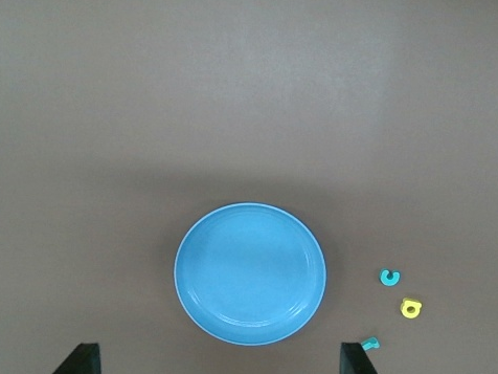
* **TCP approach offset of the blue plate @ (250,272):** 15 inches.
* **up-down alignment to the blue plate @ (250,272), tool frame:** 3 inches down.
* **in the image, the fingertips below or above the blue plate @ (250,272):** Below.
